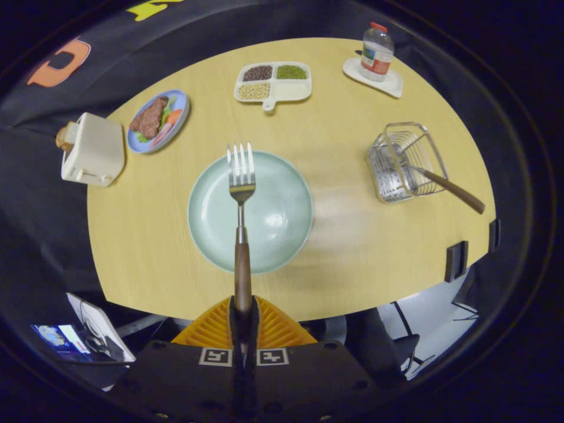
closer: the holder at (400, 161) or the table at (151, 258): the holder
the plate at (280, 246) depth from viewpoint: 0.283 m
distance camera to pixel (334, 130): 0.293 m
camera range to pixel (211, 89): 0.343 m
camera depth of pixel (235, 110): 0.325 m
